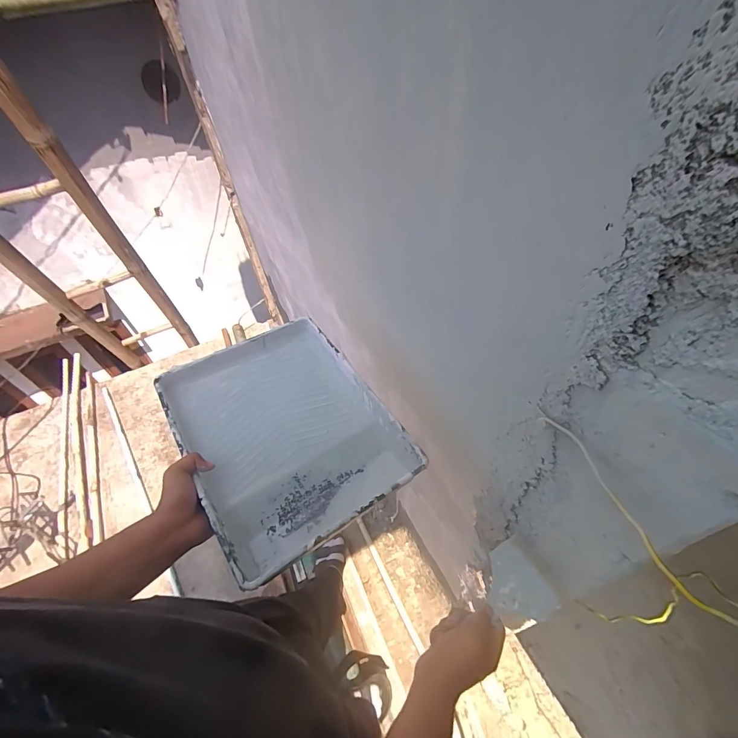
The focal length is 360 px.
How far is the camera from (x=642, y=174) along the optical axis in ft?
0.683

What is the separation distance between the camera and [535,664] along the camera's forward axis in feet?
3.819

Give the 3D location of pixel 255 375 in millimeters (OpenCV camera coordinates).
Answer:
(-196, 12, 621)

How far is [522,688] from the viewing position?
1065 mm

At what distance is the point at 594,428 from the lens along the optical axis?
1.088ft

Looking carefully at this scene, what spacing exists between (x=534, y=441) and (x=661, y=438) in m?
0.147

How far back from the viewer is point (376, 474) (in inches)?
22.57

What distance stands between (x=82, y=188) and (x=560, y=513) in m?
1.654

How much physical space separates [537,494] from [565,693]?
112.5 centimetres

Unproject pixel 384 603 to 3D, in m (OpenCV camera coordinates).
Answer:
(0.055, 0.831, 1.272)

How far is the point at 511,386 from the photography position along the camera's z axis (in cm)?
74.1

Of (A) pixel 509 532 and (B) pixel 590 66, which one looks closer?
(B) pixel 590 66

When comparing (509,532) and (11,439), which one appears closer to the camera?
(509,532)

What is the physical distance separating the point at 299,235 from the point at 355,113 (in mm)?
474

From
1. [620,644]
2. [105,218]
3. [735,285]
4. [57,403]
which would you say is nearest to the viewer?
[735,285]

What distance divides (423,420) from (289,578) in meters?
0.904

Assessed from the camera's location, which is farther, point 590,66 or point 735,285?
point 590,66

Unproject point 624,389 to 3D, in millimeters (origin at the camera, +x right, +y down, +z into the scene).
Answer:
(204, 16, 286)

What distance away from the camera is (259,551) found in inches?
19.39

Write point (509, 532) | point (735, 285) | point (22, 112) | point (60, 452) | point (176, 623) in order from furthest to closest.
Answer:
1. point (60, 452)
2. point (22, 112)
3. point (509, 532)
4. point (176, 623)
5. point (735, 285)

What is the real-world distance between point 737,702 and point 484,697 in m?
0.773

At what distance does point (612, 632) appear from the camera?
1.187 metres

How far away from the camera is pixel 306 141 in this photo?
2.598 ft
